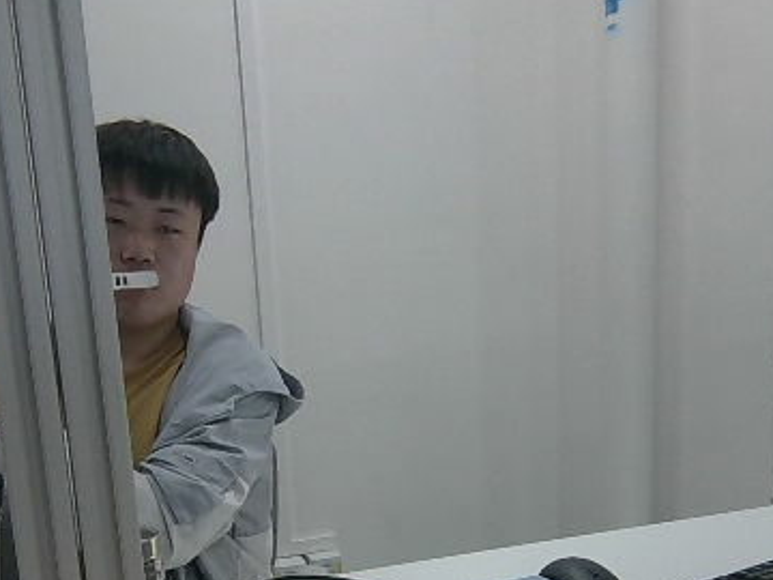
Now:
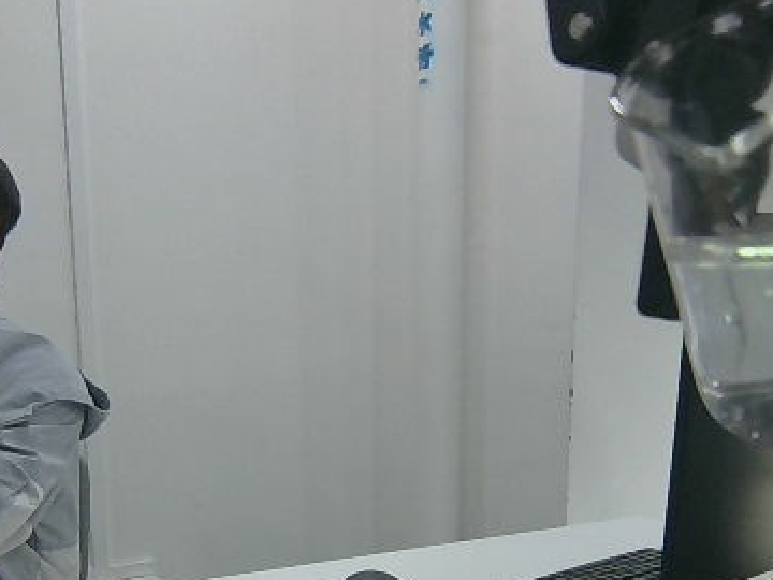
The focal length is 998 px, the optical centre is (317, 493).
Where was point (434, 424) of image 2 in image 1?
[625, 391]
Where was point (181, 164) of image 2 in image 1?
[358, 135]
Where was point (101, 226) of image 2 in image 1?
[280, 203]
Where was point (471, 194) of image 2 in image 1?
[665, 145]
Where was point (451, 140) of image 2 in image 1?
[643, 89]
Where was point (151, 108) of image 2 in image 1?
[327, 80]
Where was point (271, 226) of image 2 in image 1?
[450, 192]
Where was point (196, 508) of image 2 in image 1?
[377, 482]
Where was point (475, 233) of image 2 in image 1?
[670, 186]
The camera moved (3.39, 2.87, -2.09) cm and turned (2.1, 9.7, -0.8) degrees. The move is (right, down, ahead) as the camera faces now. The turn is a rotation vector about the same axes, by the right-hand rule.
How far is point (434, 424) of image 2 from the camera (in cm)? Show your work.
In image 1: (625, 391)
Lens distortion: small
Corrected for the turn = (625, 391) rotated by (-2.1, -9.7, 0.8) degrees = (448, 434)
Parallax in x = 448 - 434 = 14 px
Pixels from centre = 448 - 317 = 131 px
Depth = (focal length * move right - pixels from centre * move ahead) / parallax = (998 * 3.39 - 131 * (-2.09)) / 14 = (3383.22 - (-273.79)) / 14 = 3657.01 / 14 = 261.2 cm
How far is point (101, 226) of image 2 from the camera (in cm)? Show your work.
In image 1: (280, 203)
Lens distortion: small
Corrected for the turn = (280, 203) rotated by (-2.1, -9.7, 0.8) degrees = (113, 235)
Parallax in x = 113 - 101 = 12 px
Pixels from centre = 113 - 317 = -204 px
Depth = (focal length * move right - pixels from centre * move ahead) / parallax = (998 * 3.39 - (-204) * (-2.09)) / 12 = (3383.22 - 426.36) / 12 = 2956.86 / 12 = 246.4 cm
